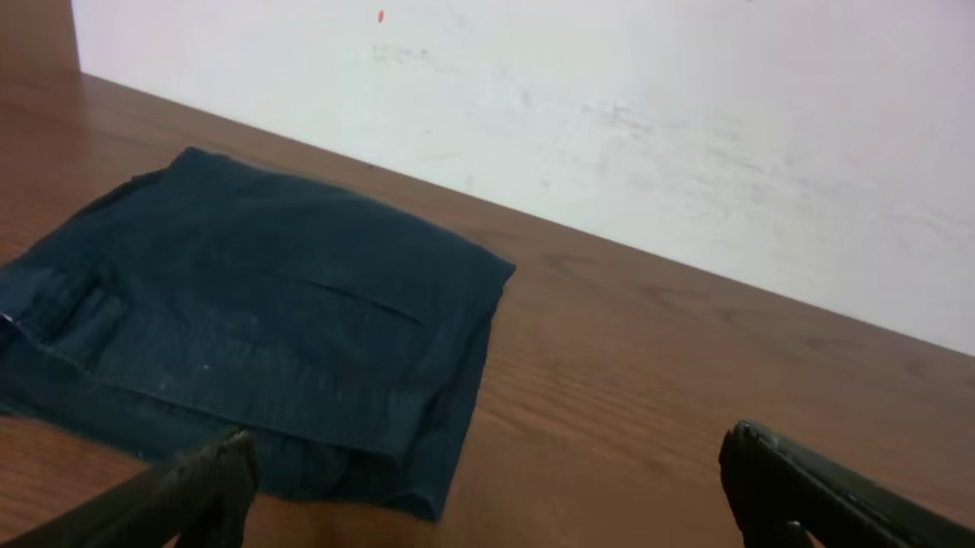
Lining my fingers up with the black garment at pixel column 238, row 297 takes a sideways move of 5.7in to the left.
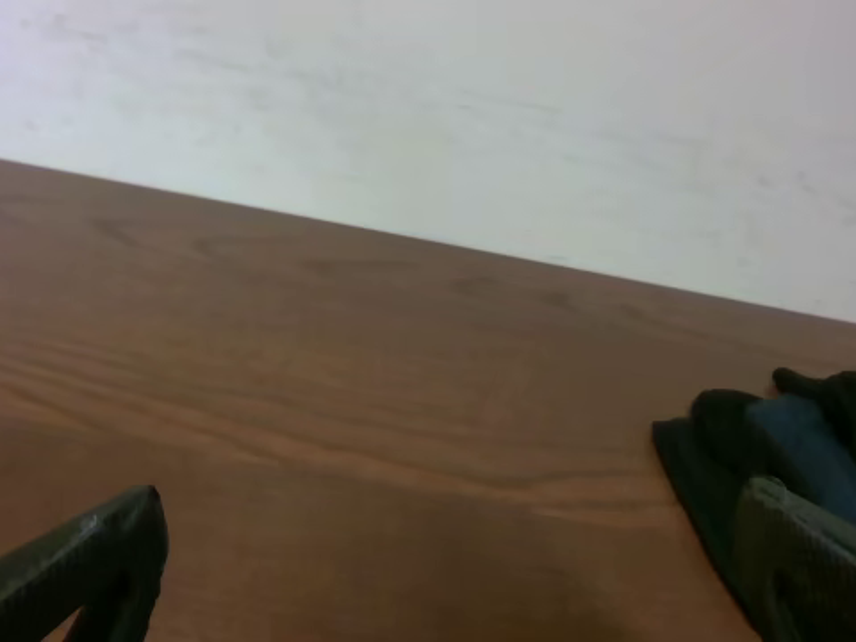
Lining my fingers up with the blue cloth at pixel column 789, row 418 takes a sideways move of 9.4in to the right.
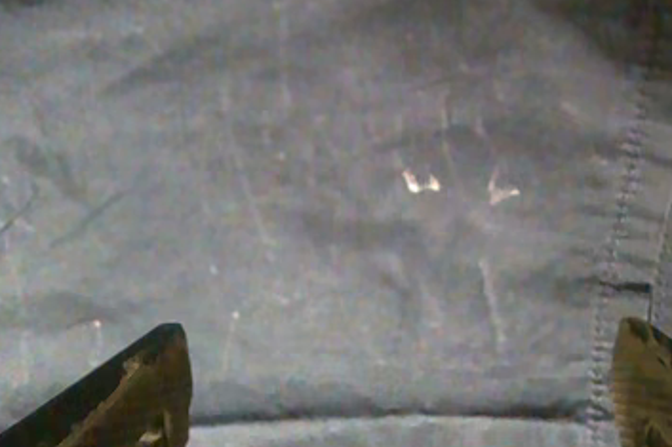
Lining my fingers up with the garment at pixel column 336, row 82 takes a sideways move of 0.6in to the left.
